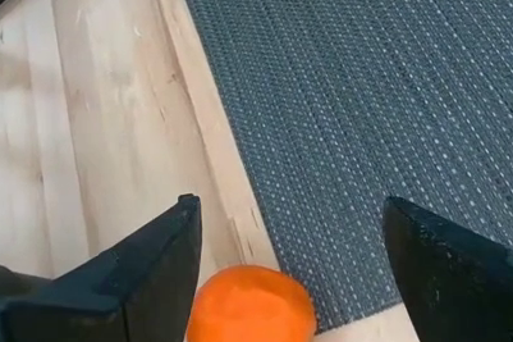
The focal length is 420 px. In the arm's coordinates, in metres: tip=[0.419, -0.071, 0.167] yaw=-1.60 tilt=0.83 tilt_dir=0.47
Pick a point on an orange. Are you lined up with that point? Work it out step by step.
Orange: at (251, 317)
Going straight down, the gripper lands at: (403, 255)
Error right in the image ~ -0.071 m
Error up in the image ~ -0.033 m
Image right, in the arm's axes = (cos(yaw), sin(yaw)) = (cos(-1.60), sin(-1.60)) = (-0.029, -1.000)
Image up, in the arm's axes = (-sin(yaw), cos(yaw)) = (1.000, -0.029)
Move = error right * image right + error up * image up = -0.071 * (-0.029, -1.000) + (-0.033) * (1.000, -0.029) = (-0.031, 0.072) m
New position = tip + move = (0.419, -0.071) + (-0.031, 0.072) = (0.388, 0.001) m
Distance to move = sqrt((-0.031)**2 + 0.072**2) = 0.078 m
Lined up (within 0.02 m)? 0.078 >= 0.02, so no
